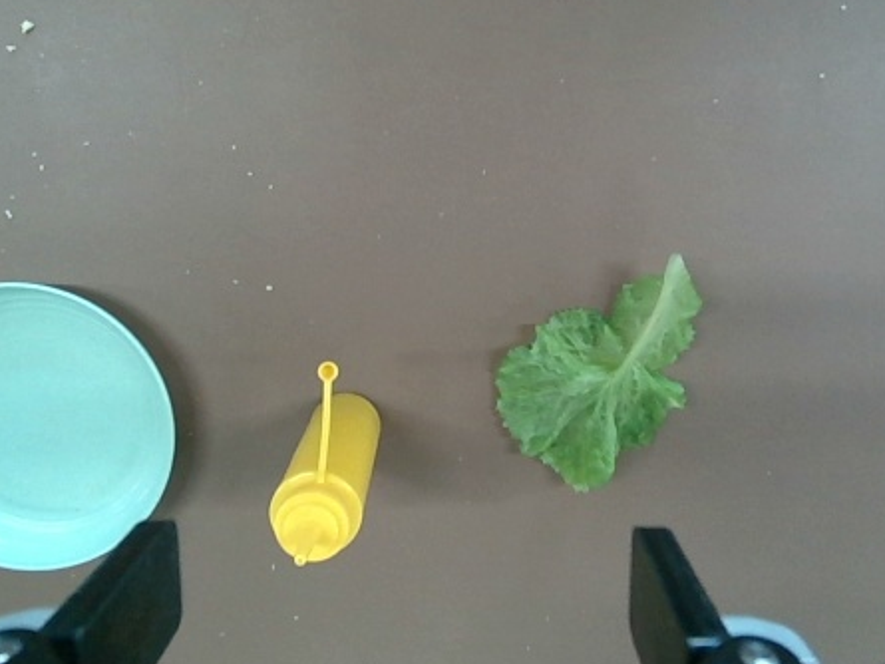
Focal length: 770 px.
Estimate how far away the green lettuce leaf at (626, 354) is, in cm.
52.6
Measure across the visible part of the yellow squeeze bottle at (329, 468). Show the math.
Real span ≈ 4.4 cm
Edges: (294, 456), (368, 483)
Span in pixels = √((368 − 294)² + (483 − 456)²) = 79 px
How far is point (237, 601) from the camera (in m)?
0.55
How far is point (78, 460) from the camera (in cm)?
52.8
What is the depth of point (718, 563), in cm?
55.7
